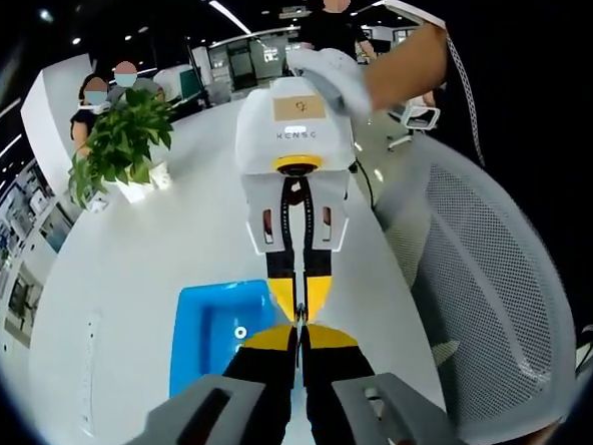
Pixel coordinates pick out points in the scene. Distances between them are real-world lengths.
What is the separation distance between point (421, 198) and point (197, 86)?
179.8cm

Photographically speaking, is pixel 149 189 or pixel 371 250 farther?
pixel 149 189

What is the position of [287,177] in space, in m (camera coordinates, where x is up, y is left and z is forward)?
(0.034, 0.007, 0.160)

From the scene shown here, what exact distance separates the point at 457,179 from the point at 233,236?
0.374m

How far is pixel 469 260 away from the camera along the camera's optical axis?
203mm

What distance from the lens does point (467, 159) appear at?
0.202 m

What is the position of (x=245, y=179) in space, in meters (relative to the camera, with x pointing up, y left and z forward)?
(0.033, 0.039, 0.158)

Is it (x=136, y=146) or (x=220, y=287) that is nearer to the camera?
(x=220, y=287)

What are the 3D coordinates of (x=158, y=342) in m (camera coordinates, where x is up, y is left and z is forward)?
(-0.179, 0.210, 0.231)

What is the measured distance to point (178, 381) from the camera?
0.523ft

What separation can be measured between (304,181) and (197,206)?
0.372m

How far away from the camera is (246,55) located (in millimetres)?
3804

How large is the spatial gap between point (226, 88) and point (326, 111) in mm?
4874

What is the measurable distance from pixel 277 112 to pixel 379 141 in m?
2.411

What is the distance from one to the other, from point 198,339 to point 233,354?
0.055m

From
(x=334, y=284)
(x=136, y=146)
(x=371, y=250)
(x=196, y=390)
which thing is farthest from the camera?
(x=136, y=146)

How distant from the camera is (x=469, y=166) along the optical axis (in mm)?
201

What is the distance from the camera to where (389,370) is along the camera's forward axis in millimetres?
182

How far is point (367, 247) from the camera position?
0.313 meters

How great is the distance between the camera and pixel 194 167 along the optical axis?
1.988 feet

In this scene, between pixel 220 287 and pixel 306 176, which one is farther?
pixel 220 287

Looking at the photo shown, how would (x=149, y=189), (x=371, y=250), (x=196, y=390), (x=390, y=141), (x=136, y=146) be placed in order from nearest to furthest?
(x=196, y=390), (x=371, y=250), (x=136, y=146), (x=149, y=189), (x=390, y=141)

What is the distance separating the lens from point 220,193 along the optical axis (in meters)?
0.471
